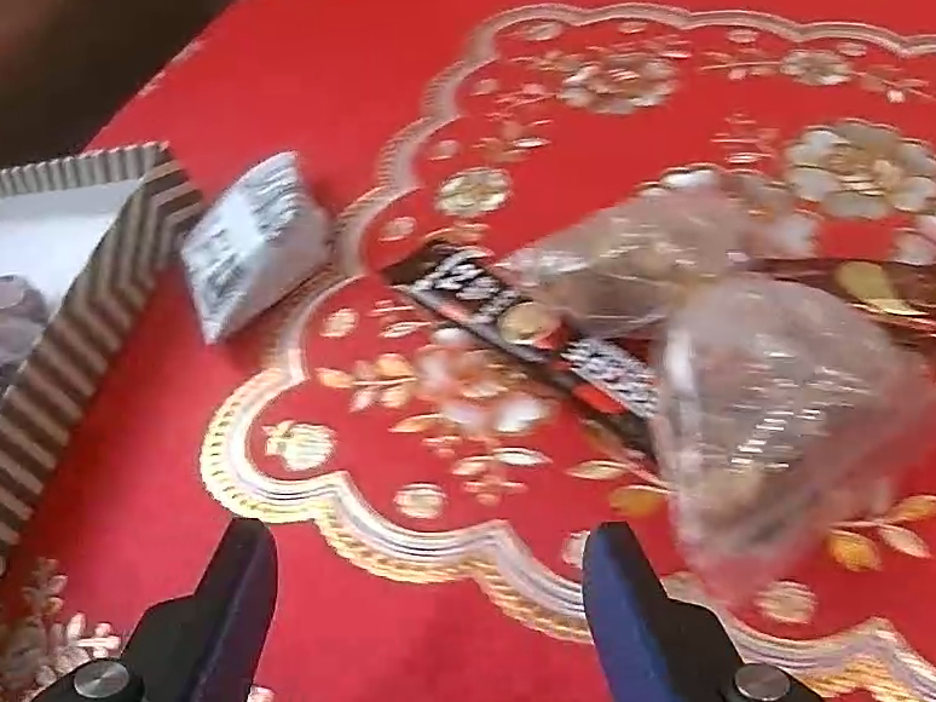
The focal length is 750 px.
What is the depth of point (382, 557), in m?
0.198
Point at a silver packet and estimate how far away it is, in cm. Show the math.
Position in the image: (255, 245)
Endpoints: (189, 291), (313, 199)
Apparent size = sqrt((313 - 189)**2 + (291 - 199)**2) = 154 px
Actual size ~ 5.8 cm
Depth = focal length * actual size / apparent size = 750 * 5.8 / 154 = 28.2 cm
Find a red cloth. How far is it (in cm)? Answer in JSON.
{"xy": [679, 57], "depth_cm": 28.4}
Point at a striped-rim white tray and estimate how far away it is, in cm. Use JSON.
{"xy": [50, 347], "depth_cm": 24.8}
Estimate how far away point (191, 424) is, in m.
0.248
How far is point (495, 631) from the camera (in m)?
0.176
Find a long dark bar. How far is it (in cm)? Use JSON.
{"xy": [533, 335], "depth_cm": 21.0}
